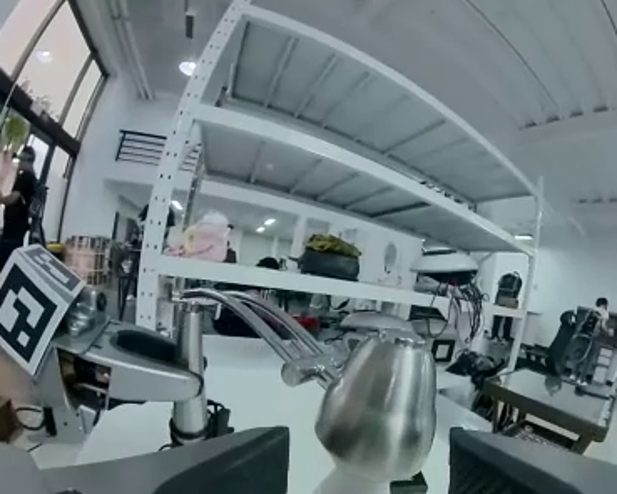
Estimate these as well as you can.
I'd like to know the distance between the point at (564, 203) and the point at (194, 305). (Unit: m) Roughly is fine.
My estimate is 4.32 m.
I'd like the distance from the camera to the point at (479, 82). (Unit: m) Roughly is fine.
1.71 m from the camera.
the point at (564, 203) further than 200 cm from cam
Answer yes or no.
yes
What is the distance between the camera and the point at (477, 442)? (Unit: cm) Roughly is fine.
The point at (477, 442) sits about 5 cm away.
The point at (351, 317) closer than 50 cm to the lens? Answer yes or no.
no
